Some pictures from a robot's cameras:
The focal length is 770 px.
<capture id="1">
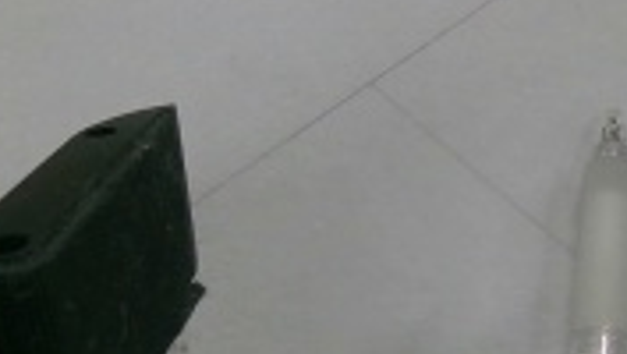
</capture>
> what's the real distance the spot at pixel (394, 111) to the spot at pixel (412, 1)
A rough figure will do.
0.04 metres
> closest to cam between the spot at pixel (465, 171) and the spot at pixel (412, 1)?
the spot at pixel (465, 171)
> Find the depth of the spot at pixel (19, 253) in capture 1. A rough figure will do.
0.08 metres
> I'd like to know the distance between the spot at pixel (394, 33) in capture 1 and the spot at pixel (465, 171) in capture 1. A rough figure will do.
0.05 metres
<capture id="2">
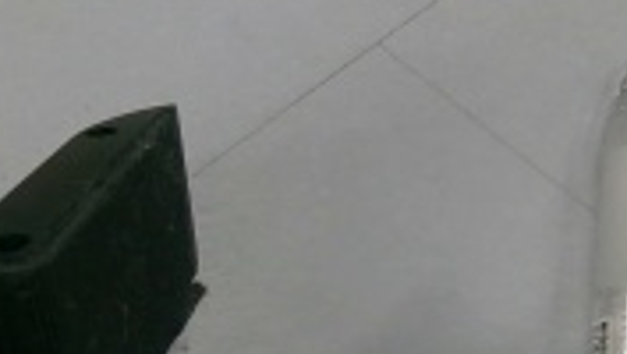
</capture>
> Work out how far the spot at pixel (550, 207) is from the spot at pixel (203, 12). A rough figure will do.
0.10 metres
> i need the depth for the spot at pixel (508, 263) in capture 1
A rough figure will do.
0.15 metres
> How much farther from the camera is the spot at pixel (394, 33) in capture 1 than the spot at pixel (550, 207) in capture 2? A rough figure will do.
0.05 metres
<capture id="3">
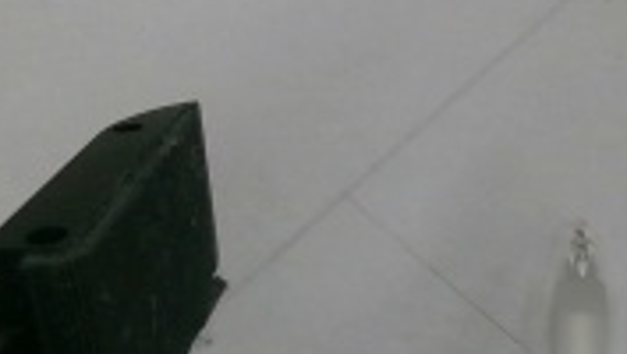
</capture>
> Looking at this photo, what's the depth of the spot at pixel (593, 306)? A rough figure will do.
0.17 metres
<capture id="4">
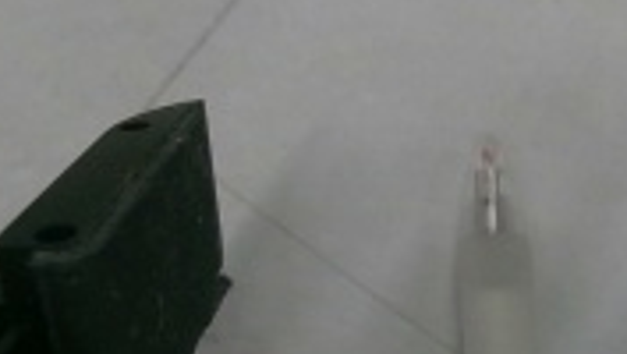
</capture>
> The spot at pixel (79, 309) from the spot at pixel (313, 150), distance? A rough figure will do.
0.06 metres
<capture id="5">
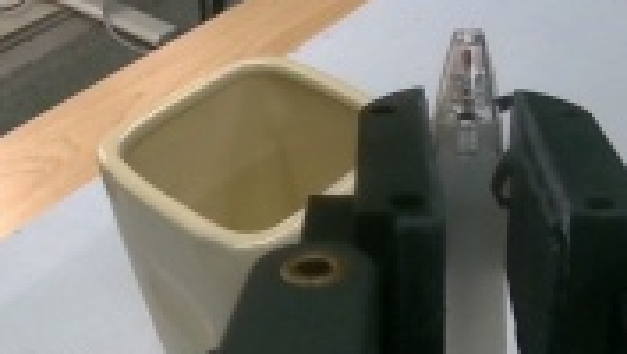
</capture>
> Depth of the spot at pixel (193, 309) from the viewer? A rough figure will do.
0.25 metres
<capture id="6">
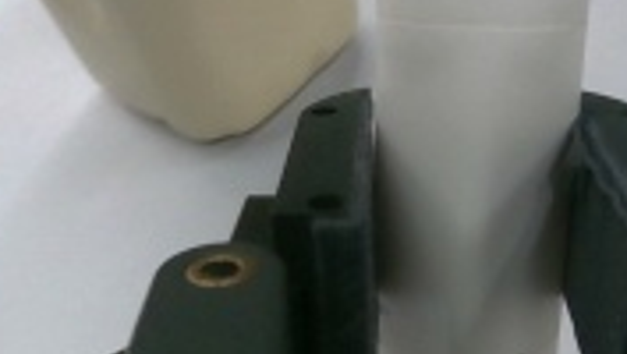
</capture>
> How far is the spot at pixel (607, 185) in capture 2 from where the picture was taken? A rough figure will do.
0.15 metres
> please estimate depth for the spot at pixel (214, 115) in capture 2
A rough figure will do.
0.17 metres
